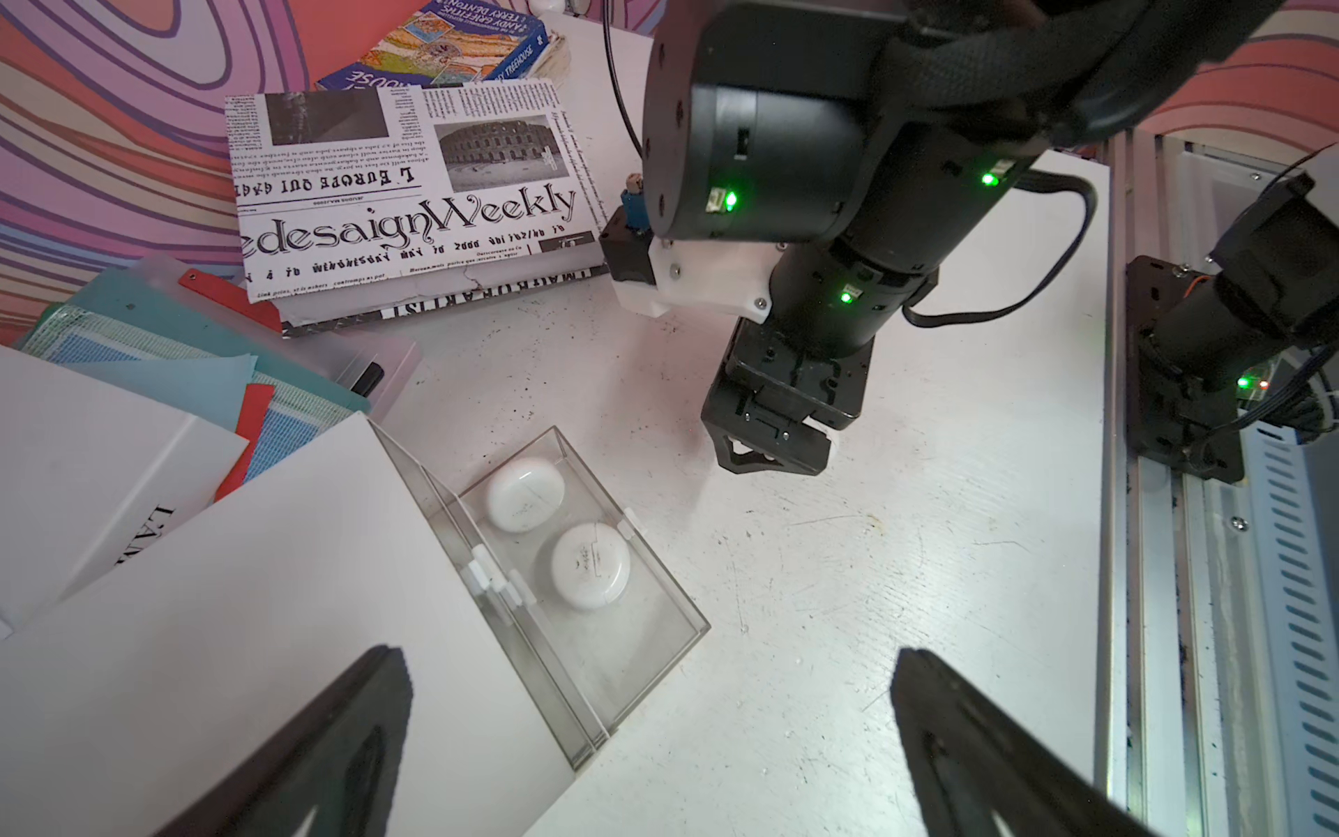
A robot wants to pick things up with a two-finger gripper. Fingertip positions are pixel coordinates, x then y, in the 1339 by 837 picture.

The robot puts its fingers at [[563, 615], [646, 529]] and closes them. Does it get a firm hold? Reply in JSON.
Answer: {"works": true}

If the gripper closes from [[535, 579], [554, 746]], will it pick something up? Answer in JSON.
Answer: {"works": false, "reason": "misses"}

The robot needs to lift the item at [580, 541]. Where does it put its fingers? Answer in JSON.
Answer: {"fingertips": [[568, 513], [616, 632]]}

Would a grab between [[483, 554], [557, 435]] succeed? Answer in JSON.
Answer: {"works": true}

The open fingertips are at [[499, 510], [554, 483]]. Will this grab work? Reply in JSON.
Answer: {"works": false, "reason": "too_narrow"}

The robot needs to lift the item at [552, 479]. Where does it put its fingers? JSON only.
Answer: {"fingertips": [[476, 527], [567, 455]]}

